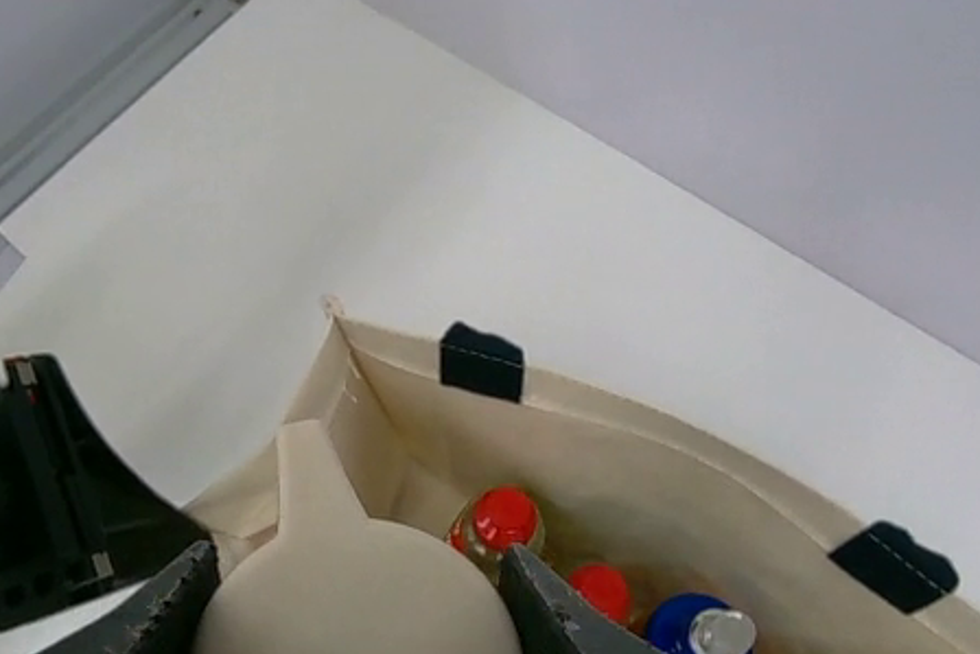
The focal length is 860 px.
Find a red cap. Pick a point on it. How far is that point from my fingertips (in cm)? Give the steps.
Where the fingertips would meet: pixel (359, 554), depth: about 14.9 cm
Red cap: pixel (611, 585), depth: about 38.5 cm
Ahead = object depth - fingertip depth = 38.5 - 14.9 = 23.6 cm
Right of the fingertips: about 10.7 cm
Down from the fingertips: about 4.6 cm
Straight-line distance = sqrt(ahead^2 + right^2 + down^2) = sqrt(23.6^2 + 10.7^2 + 4.6^2) = 26.3 cm
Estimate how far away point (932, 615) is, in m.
0.34
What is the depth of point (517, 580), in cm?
13.3
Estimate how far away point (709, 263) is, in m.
0.68
